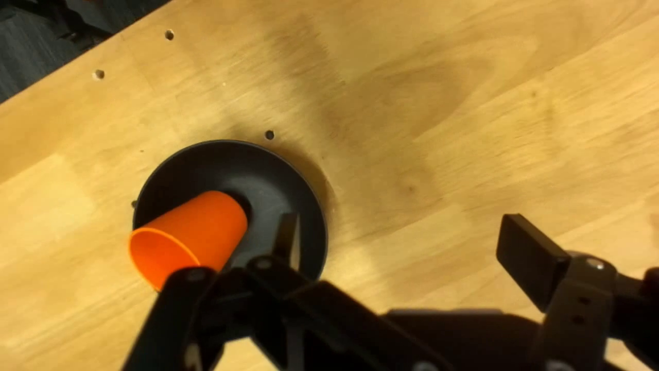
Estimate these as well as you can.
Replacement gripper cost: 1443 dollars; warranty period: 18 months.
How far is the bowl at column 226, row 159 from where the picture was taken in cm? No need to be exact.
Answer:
Estimated at 36 centimetres.
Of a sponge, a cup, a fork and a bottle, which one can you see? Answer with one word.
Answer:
Cup
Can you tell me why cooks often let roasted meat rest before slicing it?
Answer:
Resting helps the meat hold on to its juices when it is cut.
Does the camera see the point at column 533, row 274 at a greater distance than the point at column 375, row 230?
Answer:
No.
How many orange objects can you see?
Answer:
Just one
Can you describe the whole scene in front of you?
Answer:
I'm looking down at a light wooden surface with a few small holes in it. An orange cup lies on its side in a round black dish, and the dark fingers of my gripper show along the bottom of the view.
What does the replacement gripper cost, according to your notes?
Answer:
1443 dollars
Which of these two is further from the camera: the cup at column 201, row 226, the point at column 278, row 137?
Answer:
Farther: the point at column 278, row 137
